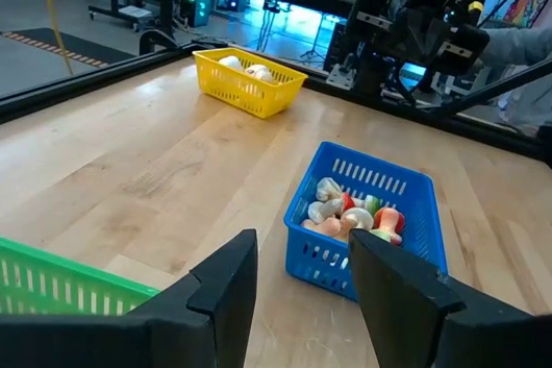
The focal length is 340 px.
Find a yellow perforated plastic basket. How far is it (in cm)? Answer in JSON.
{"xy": [259, 97], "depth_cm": 49.3}
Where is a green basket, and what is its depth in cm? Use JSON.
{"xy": [0, 276], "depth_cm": 17.3}
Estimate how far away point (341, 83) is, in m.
0.681
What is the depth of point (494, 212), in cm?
42.5
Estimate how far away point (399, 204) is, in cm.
34.6
